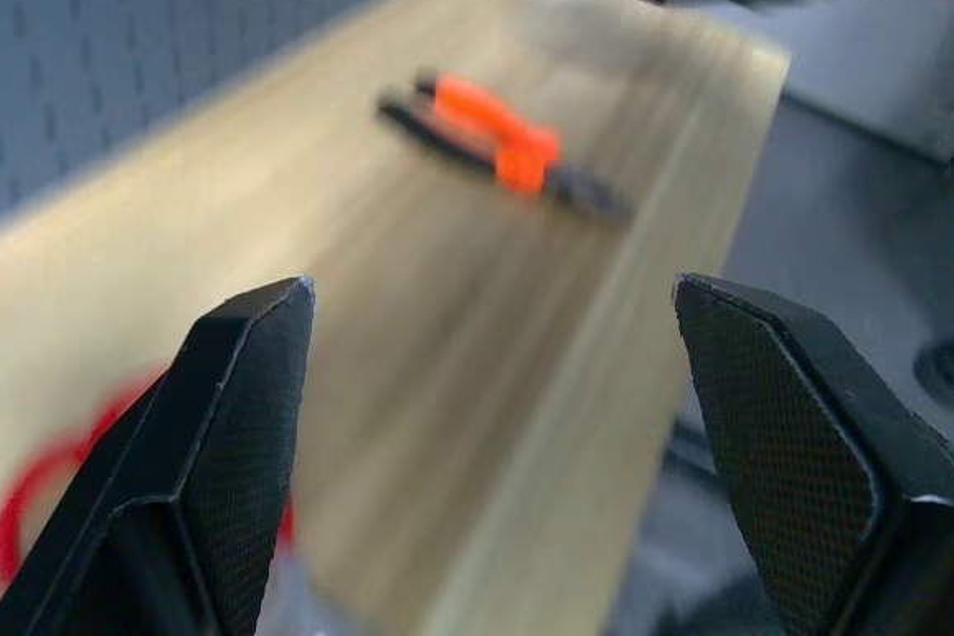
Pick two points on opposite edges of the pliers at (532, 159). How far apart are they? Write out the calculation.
True span ≈ 14.9 cm
Edges: (411, 94), (629, 212)
Span in the image = √((629 − 411)² + (212 − 94)²) = 248 px
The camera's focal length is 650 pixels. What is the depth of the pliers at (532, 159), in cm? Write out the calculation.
Distance from the camera = focal length × true span ÷ span in the image = 650 × 14.9 ÷ 248 = 39.1 cm
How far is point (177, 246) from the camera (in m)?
0.293
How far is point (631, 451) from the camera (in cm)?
26.4
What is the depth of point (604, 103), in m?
0.436
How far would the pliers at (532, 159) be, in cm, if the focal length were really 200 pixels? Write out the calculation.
Distance from the camera = focal length × true span ÷ span in the image = 200 × 14.9 ÷ 248 = 12.0 cm
